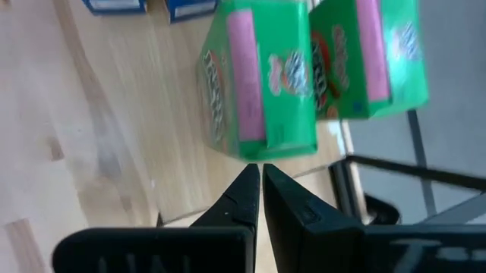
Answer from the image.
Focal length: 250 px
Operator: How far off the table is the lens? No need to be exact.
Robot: 27 cm
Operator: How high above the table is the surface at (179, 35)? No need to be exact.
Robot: 4 cm
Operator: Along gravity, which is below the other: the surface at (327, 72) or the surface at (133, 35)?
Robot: the surface at (133, 35)
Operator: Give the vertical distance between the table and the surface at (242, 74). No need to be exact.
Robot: 16 cm
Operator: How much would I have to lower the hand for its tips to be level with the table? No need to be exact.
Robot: 16 cm
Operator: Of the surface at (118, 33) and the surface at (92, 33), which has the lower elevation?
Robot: the surface at (92, 33)
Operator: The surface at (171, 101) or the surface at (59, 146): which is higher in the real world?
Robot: the surface at (171, 101)
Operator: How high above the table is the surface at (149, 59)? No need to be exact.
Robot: 4 cm
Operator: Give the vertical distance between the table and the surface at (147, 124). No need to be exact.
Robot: 4 cm
